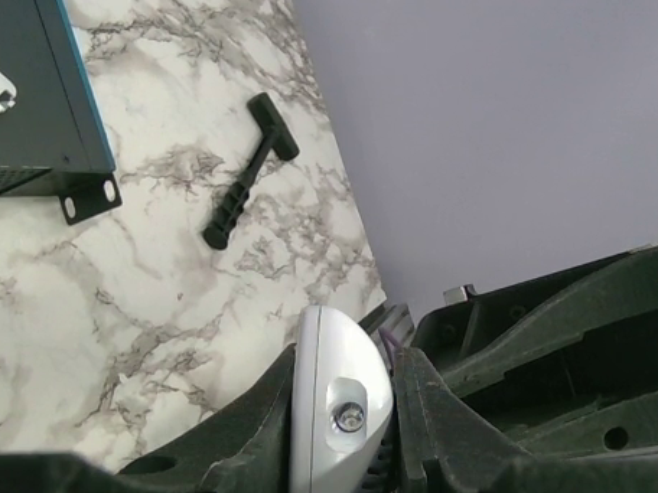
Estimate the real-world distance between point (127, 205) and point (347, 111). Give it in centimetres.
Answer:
47.4 cm
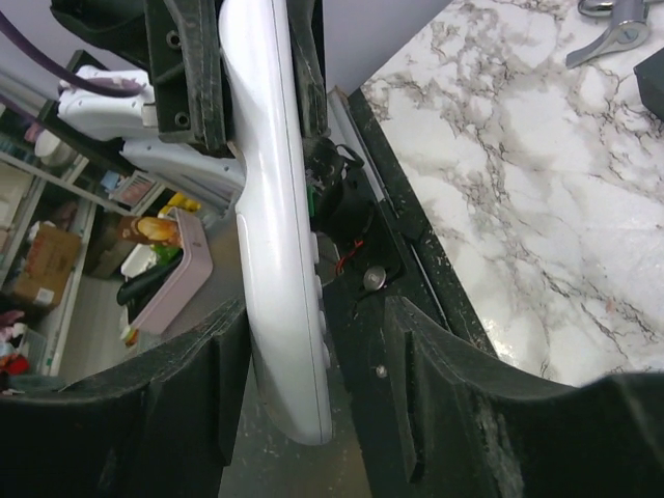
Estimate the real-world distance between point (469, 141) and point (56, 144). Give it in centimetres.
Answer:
219.1 cm
